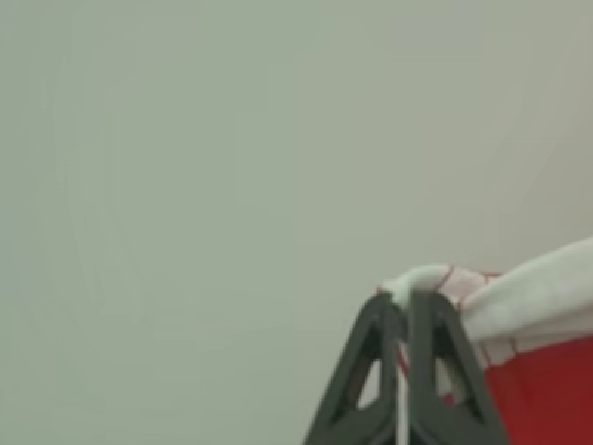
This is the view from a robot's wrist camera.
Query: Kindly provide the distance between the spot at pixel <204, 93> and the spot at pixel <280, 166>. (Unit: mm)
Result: 45 mm
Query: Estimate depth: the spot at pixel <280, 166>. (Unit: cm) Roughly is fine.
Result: 33 cm
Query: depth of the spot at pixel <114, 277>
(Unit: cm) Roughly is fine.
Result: 34 cm
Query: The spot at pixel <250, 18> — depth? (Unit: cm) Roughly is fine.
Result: 33 cm
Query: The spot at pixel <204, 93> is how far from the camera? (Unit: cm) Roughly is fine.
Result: 33 cm
